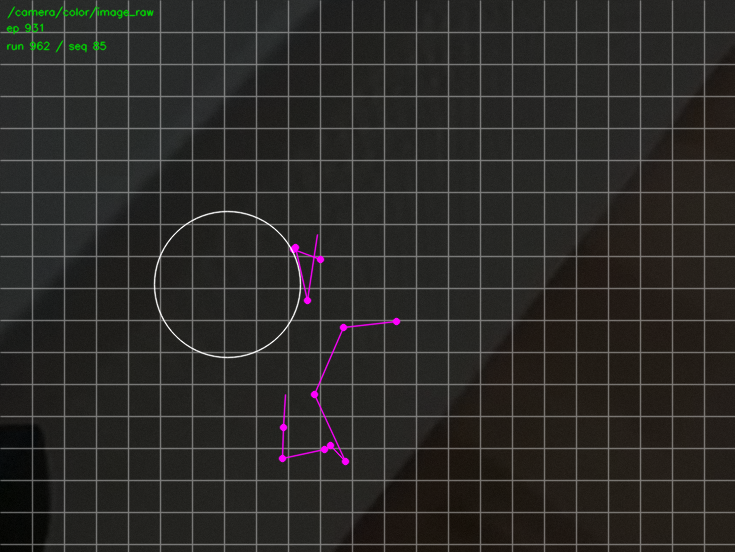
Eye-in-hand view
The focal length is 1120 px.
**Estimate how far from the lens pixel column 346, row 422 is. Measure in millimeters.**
241 mm.

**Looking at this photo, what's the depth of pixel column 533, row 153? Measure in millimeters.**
241 mm.

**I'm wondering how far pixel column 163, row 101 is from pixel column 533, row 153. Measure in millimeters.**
180 mm.

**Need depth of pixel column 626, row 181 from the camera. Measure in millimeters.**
343 mm.

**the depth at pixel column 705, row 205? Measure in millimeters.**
349 mm.

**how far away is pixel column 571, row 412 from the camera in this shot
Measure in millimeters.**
326 mm.

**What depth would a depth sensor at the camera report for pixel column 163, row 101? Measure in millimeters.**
383 mm.

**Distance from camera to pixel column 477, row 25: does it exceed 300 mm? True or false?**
False.

